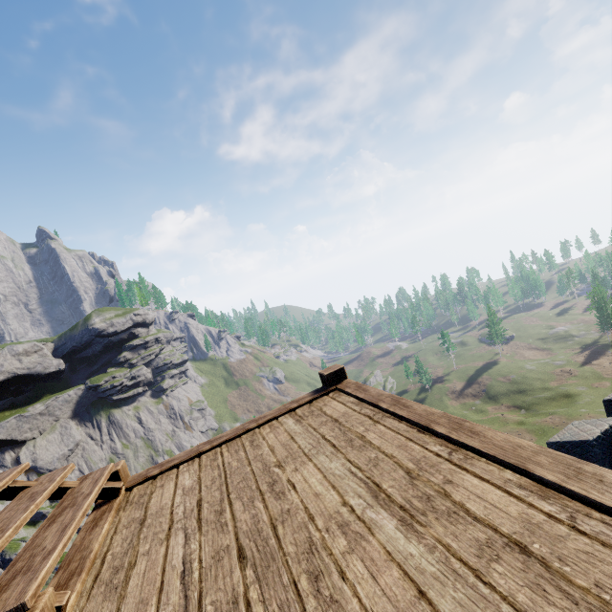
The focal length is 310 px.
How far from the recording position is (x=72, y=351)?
71.2 metres

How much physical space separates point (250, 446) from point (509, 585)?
104 inches

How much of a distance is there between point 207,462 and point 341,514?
1.96 m

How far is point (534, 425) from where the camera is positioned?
53906 millimetres

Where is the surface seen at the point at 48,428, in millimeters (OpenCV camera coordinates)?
(-52163, 24872, 61938)

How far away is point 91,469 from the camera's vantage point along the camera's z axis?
61.8 meters

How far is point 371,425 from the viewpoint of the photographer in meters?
2.98

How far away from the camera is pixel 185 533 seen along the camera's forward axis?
2.33m

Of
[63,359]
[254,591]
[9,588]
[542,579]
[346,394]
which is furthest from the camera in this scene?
[63,359]

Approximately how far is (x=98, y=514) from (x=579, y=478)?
3.85 m

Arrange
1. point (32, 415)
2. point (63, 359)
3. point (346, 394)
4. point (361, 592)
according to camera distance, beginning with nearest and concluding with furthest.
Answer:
1. point (361, 592)
2. point (346, 394)
3. point (32, 415)
4. point (63, 359)

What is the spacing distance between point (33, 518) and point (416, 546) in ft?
236

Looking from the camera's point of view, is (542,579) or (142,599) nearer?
(542,579)

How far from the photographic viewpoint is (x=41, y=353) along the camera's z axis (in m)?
66.1

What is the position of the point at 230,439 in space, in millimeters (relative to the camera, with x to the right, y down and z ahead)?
(-918, 1631, 3742)

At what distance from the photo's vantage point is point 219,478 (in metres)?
2.96

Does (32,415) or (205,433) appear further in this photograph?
(205,433)

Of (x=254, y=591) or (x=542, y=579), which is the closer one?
(x=542, y=579)

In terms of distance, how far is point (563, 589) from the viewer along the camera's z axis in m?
1.21

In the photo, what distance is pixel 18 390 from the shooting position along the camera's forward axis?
6319 cm

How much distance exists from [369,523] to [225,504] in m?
1.29

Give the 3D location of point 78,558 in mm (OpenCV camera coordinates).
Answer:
(-1763, 1963, 2375)

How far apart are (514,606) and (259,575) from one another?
126 cm
